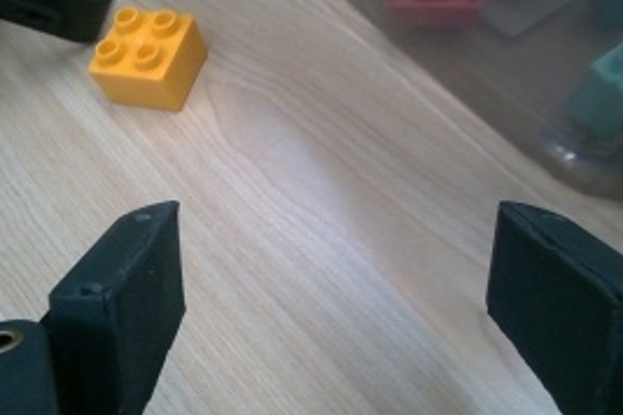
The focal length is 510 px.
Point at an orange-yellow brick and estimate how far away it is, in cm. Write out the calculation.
Position in the image: (150, 54)
Edges: (96, 50), (200, 65)
Apparent size = sqrt((200 - 96)**2 + (65 - 50)**2) = 105 px
True size ~ 3.8 cm
Depth = focal length * true size / apparent size = 510 * 3.8 / 105 = 18.5 cm
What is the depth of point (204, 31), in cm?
20.8
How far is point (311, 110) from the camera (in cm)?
18.1
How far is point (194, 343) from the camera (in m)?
0.148
